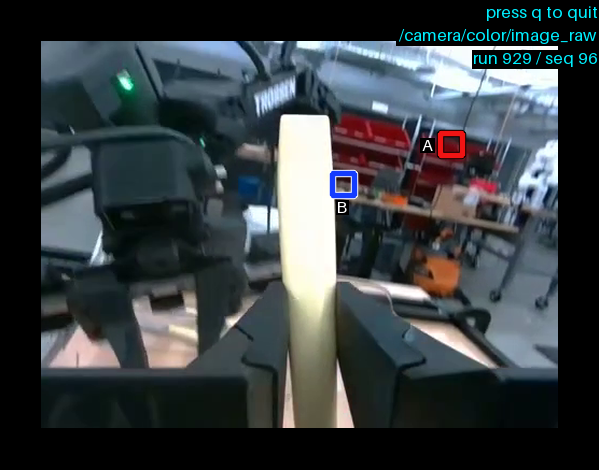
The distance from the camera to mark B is 3.65 m.
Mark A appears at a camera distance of 4.17 m.
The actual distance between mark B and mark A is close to 1.49 m.
